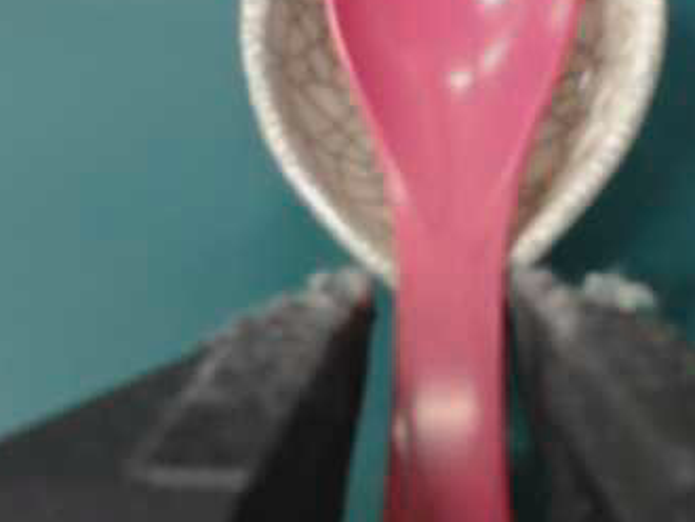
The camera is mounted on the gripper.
Prompt: what is distance of the small speckled dish @ (298, 72) to the camera
Reply in plain English.
Response: About 233 millimeters.

Prompt: Give the 3D distance separating point (43, 299) and the small speckled dish @ (298, 72). Reply in plain English.
Response: About 57 millimeters, straight-line.

Prompt: what depth is point (97, 251) at
Reply in plain English.
Response: 223 millimeters from the camera.

Prompt: Tell me how far into the scene point (87, 354) sits, measured from the camera. Reply in plain English.
Response: Close to 211 millimeters.

Prompt: What depth does the camera see point (578, 49) at? Reply in plain English.
Response: Its depth is about 227 millimeters.

Prompt: is point (1, 386) further away than 120 millimeters from cam
Answer yes or no.
Response: Yes.

Prompt: How far back from the lens is point (453, 144)? Reply in plain English.
Response: Around 207 millimeters.

